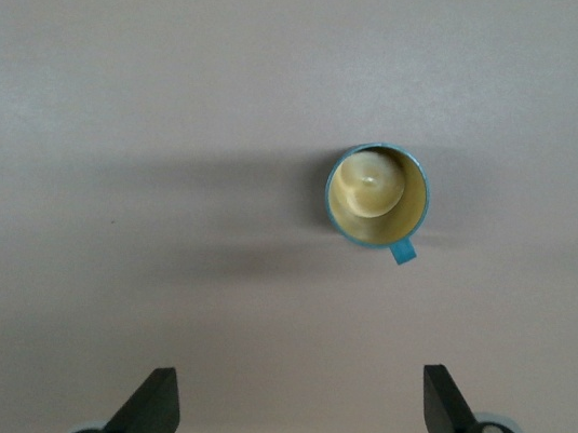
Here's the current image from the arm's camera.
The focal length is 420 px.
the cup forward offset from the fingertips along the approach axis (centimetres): 26.1
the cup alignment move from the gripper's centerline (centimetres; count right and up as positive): 5.9, 6.1
